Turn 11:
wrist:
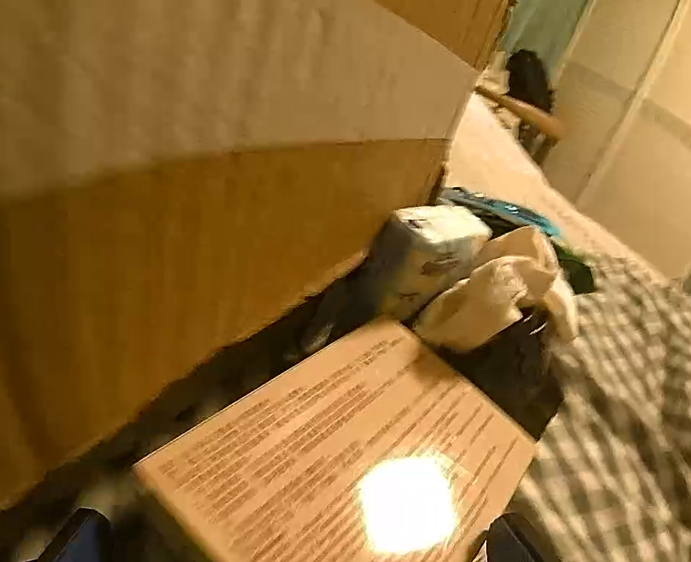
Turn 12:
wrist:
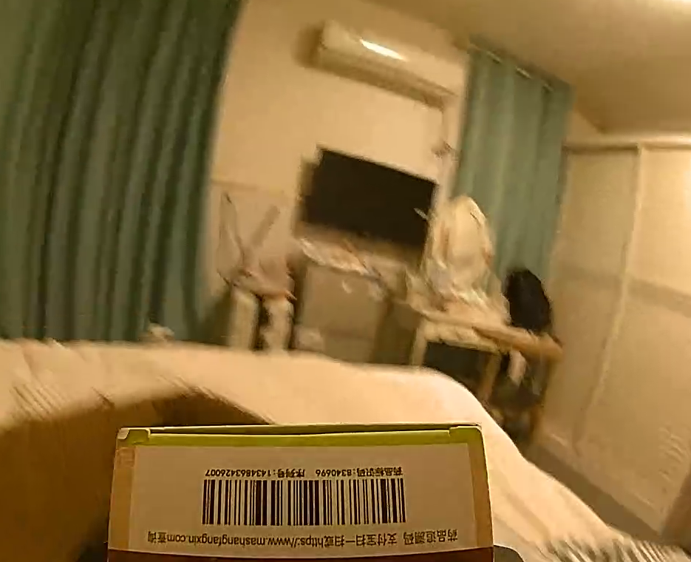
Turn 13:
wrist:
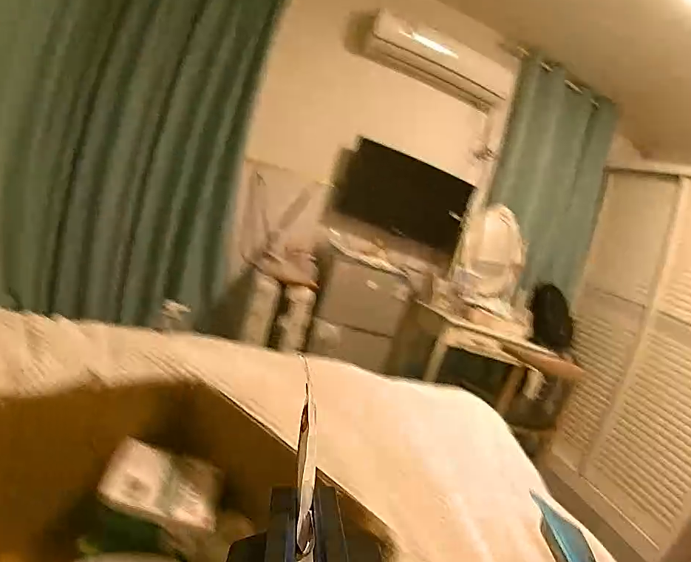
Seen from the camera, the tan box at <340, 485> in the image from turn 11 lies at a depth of 9 cm.
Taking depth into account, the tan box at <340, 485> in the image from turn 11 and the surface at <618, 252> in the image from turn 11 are 50 cm apart.
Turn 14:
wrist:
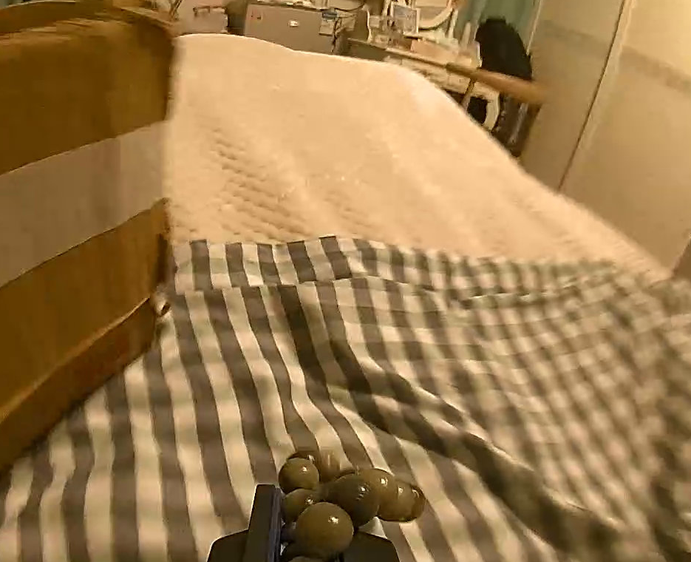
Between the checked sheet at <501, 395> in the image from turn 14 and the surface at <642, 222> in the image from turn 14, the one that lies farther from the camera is the surface at <642, 222> in the image from turn 14.
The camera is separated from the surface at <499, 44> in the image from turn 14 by 219 cm.
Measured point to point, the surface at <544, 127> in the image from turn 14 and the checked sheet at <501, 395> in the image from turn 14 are 257 cm apart.
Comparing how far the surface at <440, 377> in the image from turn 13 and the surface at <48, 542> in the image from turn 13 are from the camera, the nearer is the surface at <48, 542> in the image from turn 13.
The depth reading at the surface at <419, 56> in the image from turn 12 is 238 cm.
